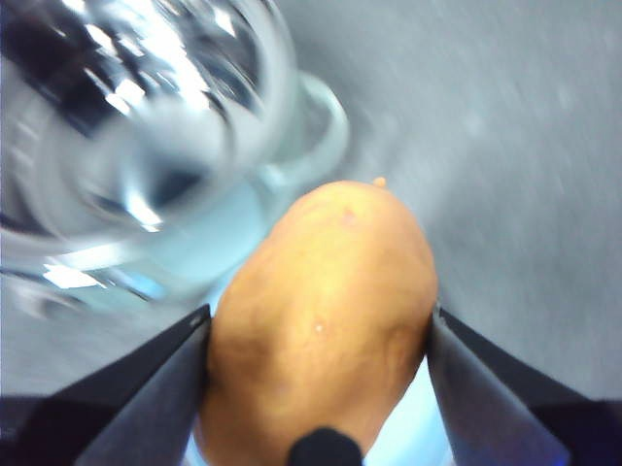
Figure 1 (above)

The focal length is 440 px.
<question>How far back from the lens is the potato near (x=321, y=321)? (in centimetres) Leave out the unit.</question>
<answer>9.5</answer>
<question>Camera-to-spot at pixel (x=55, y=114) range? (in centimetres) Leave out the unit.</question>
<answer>34.7</answer>
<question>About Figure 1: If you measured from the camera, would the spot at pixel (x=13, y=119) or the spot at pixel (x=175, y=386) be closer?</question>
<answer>spot at pixel (x=175, y=386)</answer>
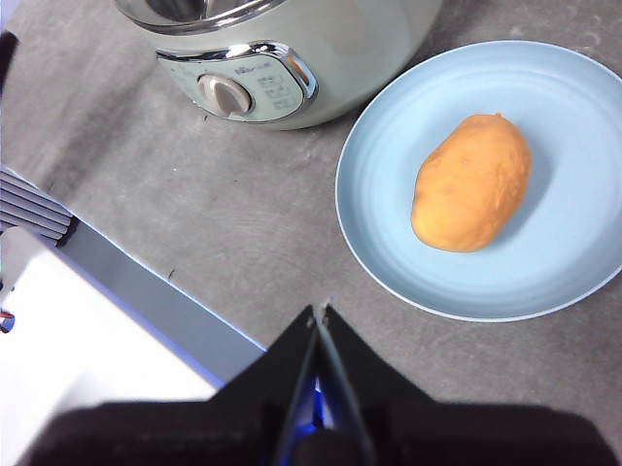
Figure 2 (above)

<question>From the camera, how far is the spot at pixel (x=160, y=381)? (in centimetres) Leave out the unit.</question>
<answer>35.3</answer>
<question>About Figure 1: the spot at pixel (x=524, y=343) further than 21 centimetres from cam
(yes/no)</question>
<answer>Yes.</answer>
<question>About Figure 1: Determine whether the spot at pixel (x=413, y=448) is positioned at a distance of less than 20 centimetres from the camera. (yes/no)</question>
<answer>No.</answer>
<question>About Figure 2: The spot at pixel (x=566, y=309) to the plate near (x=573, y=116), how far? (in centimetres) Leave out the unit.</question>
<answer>13.0</answer>
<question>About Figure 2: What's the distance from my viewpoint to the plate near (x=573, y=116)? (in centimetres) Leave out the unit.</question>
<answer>29.7</answer>
